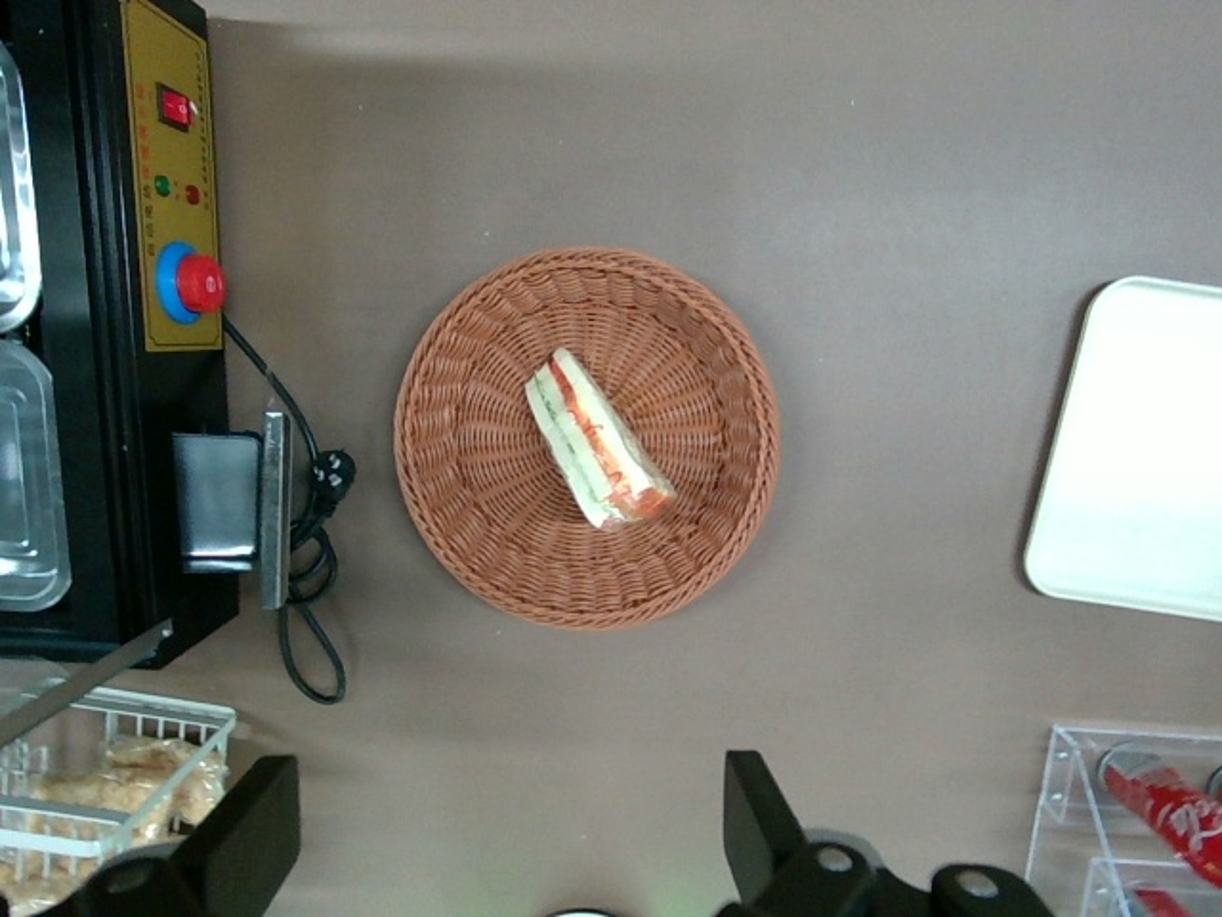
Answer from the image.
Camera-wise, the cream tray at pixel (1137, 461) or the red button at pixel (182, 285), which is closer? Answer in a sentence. Out of the cream tray at pixel (1137, 461) and the red button at pixel (182, 285), closest to the camera is the red button.
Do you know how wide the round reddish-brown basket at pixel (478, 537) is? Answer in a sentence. The real width of the round reddish-brown basket at pixel (478, 537) is roughly 290 mm.
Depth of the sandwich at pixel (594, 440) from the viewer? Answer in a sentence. The distance from the camera to the sandwich at pixel (594, 440) is 539 mm.
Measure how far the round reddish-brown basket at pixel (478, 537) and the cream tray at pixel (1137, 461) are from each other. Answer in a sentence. Going straight from the round reddish-brown basket at pixel (478, 537) to the cream tray at pixel (1137, 461) covers 544 mm.
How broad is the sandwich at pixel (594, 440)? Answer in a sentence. For the sandwich at pixel (594, 440), the width is 57 mm.
